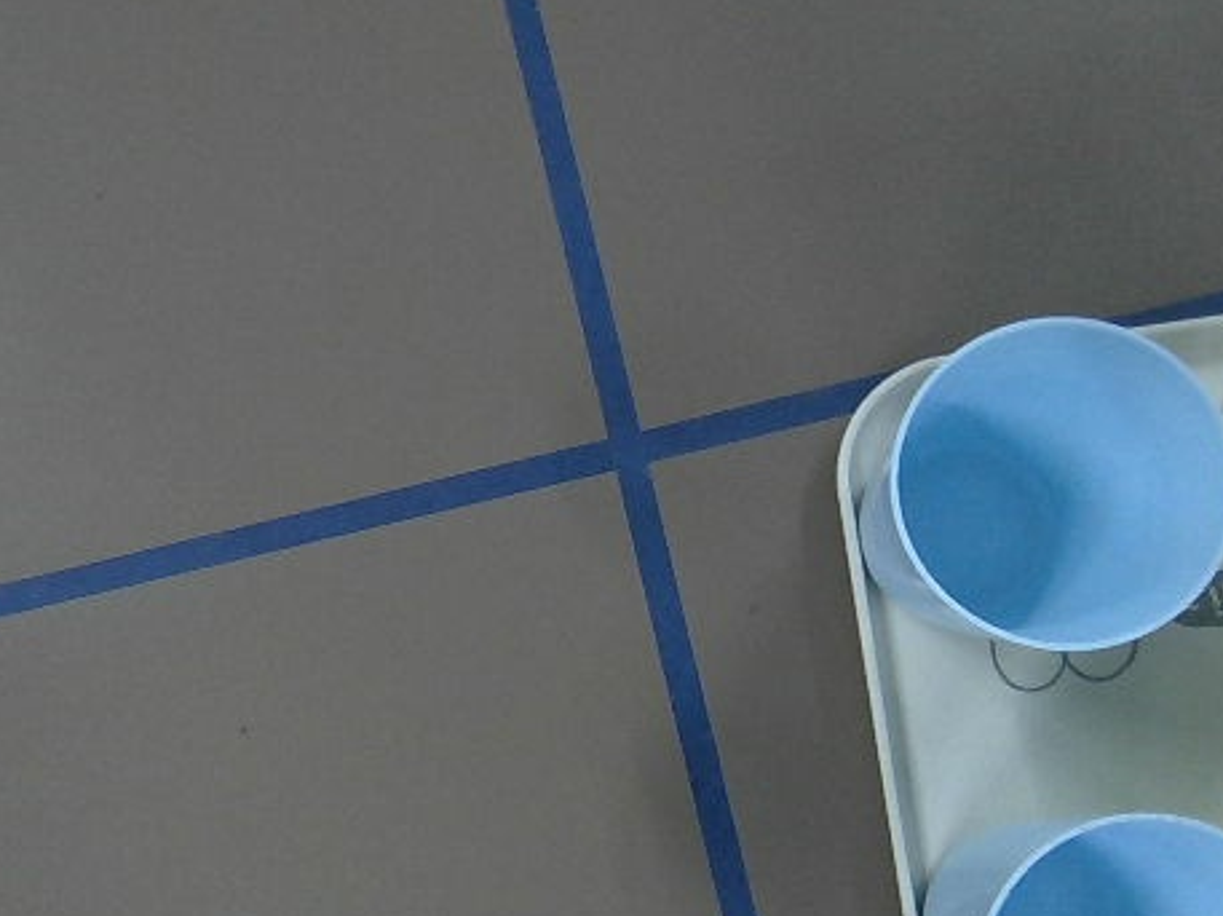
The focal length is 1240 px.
The span of the cup at (1050, 510) from edge to edge is 3 inches.
The camera sees the cup at (1050, 510) at a depth of 14 inches.
